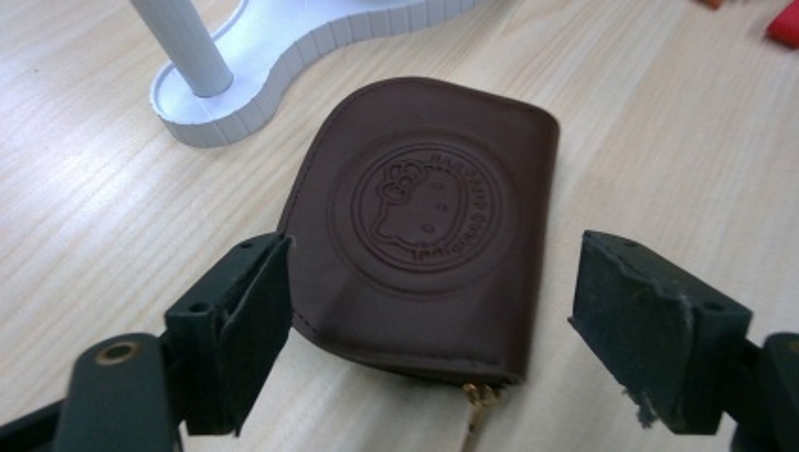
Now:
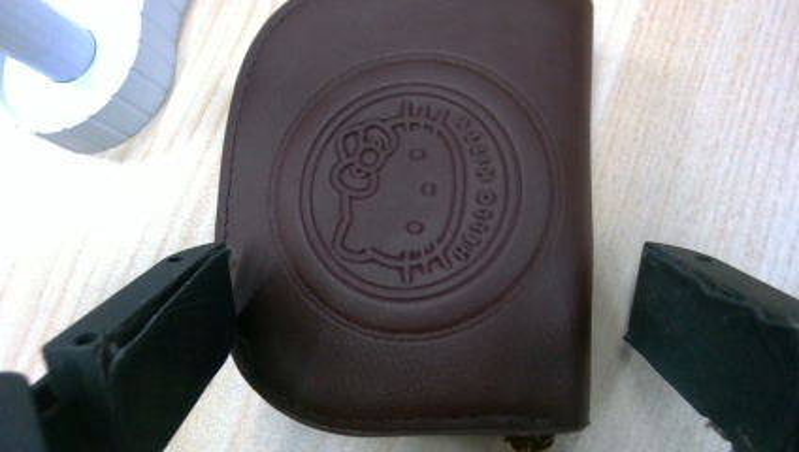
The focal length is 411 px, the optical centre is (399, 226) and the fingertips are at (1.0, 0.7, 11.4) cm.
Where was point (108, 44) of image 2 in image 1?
[240, 82]
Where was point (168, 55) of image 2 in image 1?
[276, 99]
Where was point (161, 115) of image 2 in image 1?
[256, 135]
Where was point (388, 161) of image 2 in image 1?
[417, 186]
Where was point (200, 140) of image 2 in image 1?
[281, 155]
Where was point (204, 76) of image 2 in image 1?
[295, 118]
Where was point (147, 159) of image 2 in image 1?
[237, 161]
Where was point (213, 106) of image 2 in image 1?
[297, 137]
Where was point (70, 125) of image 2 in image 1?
[198, 122]
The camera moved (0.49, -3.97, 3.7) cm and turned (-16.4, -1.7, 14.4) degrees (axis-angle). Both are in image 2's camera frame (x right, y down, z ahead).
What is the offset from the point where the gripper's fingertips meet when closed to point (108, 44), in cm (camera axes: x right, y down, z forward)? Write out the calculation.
Match in image 1: (240, 82)
Lens distortion: small
Without the rotation = (240, 82) rotated by (16.4, 1.7, -14.4) degrees = (182, -13)
Disparity in x = 182 − 108 = 74 px
Pixels from centre = 182 − 399 = -217 px
Depth = (focal length × move right − pixels from centre × move ahead) / disparity = (411 × 0.49 − (-217) × 3.7) / 74 = (201.39 − (-802.9)) / 74 = 1004.29 / 74 = 13.6 cm
Right of the camera ≈ -9.8 cm
Down from the camera ≈ -6.1 cm
From the fingertips = (right, down, depth) − fingertips = (-9.8, -6.1, 13.6) − (1.0, 0.7, 11.4) = (-10.8, -6.8, 2.2) cm
Between the fingers? no
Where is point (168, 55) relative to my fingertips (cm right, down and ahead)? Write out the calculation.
Match in image 1: (276, 99)
Lens distortion: small
Without the rotation = (276, 99) rotated by (16.4, 1.7, -14.4) degrees = (227, -3)
Disparity in x = 227 − 168 = 59 px
Pixels from centre = 227 − 399 = -172 px
Depth = (focal length × move right − pixels from centre × move ahead) / disparity = (411 × 0.49 − (-172) × 3.7) / 59 = (201.39 − (-636.4)) / 59 = 837.79 / 59 = 14.2 cm
Right of the camera ≈ -8.1 cm
Down from the camera ≈ -6.0 cm
From the fingertips = (right, down, depth) − fingertips = (-8.1, -6.0, 14.2) − (1.0, 0.7, 11.4) = (-9.1, -6.7, 2.8) cm
Between the fingers? no
